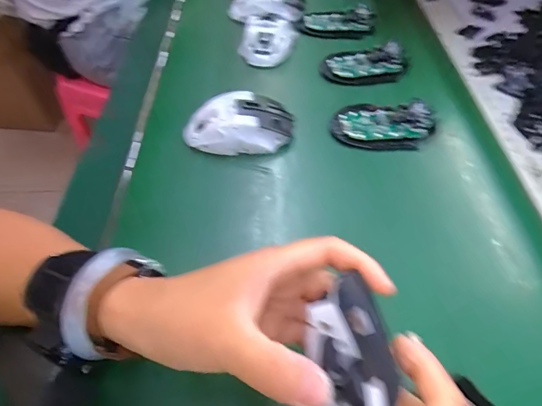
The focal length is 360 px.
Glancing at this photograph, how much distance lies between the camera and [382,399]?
0.146m

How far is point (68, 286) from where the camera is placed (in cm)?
20.5

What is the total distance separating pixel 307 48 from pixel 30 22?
0.736 m

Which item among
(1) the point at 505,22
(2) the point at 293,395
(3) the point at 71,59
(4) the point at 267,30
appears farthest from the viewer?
(3) the point at 71,59

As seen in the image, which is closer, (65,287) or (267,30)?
(65,287)

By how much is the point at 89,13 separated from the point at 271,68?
54.8 cm

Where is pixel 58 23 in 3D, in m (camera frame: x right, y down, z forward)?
(-0.467, -0.394, 0.807)

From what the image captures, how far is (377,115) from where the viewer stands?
0.403m

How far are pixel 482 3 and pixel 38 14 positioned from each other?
35.87 inches

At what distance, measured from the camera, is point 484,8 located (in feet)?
1.908

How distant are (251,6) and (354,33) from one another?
0.157m

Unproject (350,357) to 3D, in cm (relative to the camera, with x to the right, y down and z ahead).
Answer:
(3.4, 6.6, 15.1)

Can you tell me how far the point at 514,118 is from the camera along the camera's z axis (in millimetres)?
415

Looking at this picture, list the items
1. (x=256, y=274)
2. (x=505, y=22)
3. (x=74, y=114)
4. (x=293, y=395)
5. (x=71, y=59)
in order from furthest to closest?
(x=74, y=114) → (x=71, y=59) → (x=505, y=22) → (x=256, y=274) → (x=293, y=395)

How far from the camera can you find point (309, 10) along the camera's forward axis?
0.562 meters

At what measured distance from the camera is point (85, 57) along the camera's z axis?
2.713 feet

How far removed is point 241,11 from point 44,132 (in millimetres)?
1366

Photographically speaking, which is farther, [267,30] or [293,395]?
[267,30]

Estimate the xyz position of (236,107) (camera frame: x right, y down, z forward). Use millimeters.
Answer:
(-35, -98, 373)

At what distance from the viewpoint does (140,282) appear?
0.654ft

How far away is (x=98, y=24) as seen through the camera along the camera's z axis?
0.781 metres

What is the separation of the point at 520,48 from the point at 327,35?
26.5 cm

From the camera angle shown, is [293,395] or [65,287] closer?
[293,395]
